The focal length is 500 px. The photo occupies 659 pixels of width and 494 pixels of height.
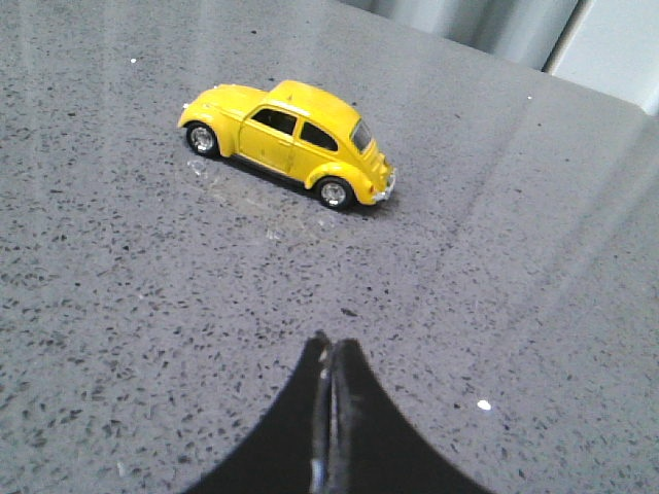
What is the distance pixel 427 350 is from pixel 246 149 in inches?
5.06

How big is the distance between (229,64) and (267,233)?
7.23 inches

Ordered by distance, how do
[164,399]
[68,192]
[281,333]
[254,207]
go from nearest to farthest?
[164,399] < [281,333] < [68,192] < [254,207]

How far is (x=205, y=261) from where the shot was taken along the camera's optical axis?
19.5cm

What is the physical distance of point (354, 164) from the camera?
0.236 metres

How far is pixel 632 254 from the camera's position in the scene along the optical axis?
0.304 meters

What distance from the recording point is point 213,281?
0.188m

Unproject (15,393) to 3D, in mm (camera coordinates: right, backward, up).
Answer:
(-85, -136, -42)

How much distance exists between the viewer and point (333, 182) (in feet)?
0.787

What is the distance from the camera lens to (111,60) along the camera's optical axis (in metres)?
0.305

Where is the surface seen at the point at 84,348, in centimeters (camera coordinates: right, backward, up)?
(-7.4, -15.2, -3.4)

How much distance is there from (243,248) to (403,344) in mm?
75

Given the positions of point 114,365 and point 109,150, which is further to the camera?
point 109,150

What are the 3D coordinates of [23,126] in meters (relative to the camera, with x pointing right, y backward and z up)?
(-0.140, -0.229, 0.050)

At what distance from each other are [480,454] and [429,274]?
0.280ft

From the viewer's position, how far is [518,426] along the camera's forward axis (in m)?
0.176

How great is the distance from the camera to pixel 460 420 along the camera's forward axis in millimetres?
171

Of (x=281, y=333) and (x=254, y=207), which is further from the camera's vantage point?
(x=254, y=207)

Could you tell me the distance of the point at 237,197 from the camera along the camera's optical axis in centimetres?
23.5

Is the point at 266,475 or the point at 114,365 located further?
the point at 114,365

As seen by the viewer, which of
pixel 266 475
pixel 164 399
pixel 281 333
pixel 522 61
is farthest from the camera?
pixel 522 61

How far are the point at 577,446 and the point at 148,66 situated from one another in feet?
0.983

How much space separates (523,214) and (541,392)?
5.44 inches
